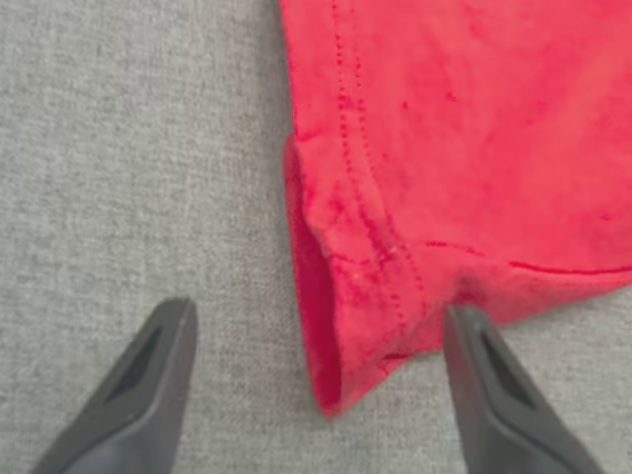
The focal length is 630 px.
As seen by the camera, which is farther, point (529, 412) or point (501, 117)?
point (501, 117)

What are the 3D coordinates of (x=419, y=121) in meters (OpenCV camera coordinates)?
(0.024, -0.026, 0.145)

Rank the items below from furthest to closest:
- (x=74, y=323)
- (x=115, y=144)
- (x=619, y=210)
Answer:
(x=619, y=210)
(x=115, y=144)
(x=74, y=323)

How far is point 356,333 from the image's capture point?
0.11 meters

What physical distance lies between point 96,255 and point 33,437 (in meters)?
0.04

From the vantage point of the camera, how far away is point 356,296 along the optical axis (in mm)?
113

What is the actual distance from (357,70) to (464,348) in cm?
7.9

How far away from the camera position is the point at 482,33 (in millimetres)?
167

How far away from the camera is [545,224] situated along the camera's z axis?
0.14 meters

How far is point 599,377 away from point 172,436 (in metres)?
0.11

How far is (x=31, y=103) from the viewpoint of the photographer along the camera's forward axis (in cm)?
13.1

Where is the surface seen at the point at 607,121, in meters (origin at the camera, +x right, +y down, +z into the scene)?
(0.076, -0.030, 0.166)

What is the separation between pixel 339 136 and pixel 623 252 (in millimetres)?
76

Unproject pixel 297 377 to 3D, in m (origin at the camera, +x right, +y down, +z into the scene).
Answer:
(-0.004, 0.029, 0.124)

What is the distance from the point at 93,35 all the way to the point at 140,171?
3.8 cm

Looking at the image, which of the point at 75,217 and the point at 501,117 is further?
the point at 501,117

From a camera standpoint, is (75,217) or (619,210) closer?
(75,217)

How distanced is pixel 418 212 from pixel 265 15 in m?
0.08

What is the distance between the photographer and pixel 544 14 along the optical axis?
0.590 feet

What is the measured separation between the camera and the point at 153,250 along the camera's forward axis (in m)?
0.12

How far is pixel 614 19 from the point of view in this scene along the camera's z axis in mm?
189

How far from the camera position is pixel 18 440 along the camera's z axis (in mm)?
100

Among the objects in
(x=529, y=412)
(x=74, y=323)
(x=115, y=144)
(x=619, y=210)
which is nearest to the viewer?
(x=529, y=412)
